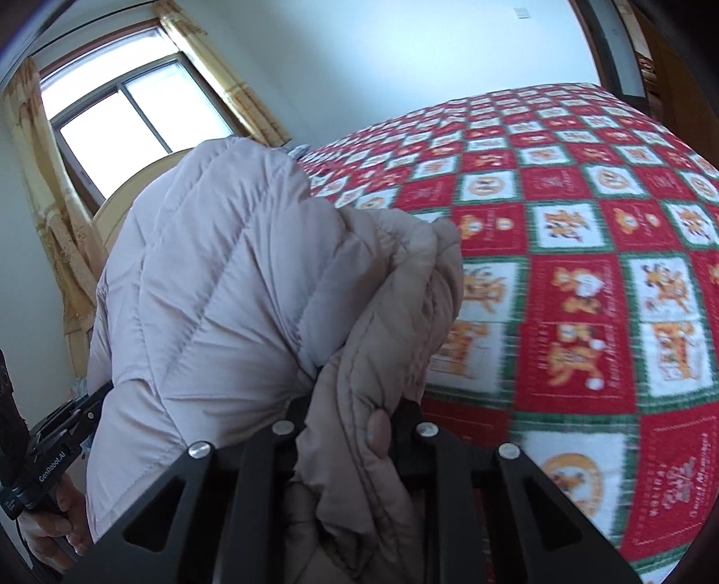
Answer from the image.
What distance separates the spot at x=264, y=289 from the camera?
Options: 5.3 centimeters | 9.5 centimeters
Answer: 9.5 centimeters
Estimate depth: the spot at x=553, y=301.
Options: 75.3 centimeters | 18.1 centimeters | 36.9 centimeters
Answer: 18.1 centimeters
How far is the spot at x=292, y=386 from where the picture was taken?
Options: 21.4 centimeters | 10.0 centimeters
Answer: 10.0 centimeters
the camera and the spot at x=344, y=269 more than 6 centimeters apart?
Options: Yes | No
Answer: Yes
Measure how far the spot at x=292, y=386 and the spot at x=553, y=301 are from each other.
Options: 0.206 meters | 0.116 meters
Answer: 0.206 meters
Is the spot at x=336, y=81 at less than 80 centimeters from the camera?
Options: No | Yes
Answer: No
